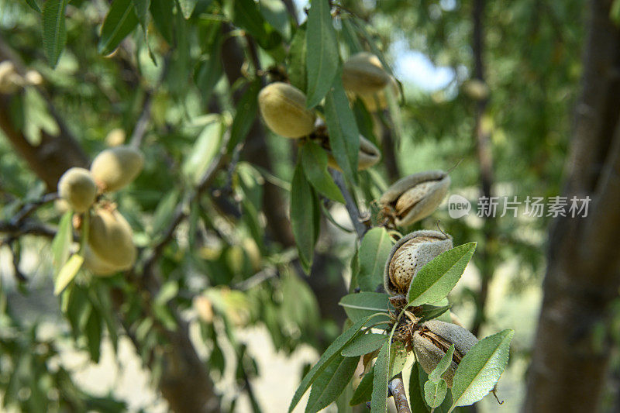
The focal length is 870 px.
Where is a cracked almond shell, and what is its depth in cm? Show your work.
Location: (415, 196)
Edge pixels: (389, 210), (449, 178)
Apparent size = sqrt((449 - 389)**2 + (210 - 178)**2) = 68 px
True size ~ 3.8 cm
Distance = focal length * true size / apparent size = 870 * 3.8 / 68 = 48.6 cm
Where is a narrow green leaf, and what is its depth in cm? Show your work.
Location: (302, 215)
Edge pixels: (297, 162), (308, 266)
Apparent size = sqrt((308 - 297)**2 + (266 - 162)**2) = 105 px
True size ~ 5.9 cm
Distance = focal length * true size / apparent size = 870 * 5.9 / 105 = 48.9 cm
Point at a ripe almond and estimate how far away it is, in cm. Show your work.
Location: (412, 258)
Edge pixels: (384, 286), (440, 232)
Apparent size = sqrt((440 - 384)**2 + (286 - 232)**2) = 78 px
True size ~ 3.8 cm
Distance = focal length * true size / apparent size = 870 * 3.8 / 78 = 42.4 cm
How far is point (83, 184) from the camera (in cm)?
56.0
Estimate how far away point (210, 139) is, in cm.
66.7
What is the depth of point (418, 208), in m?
0.475
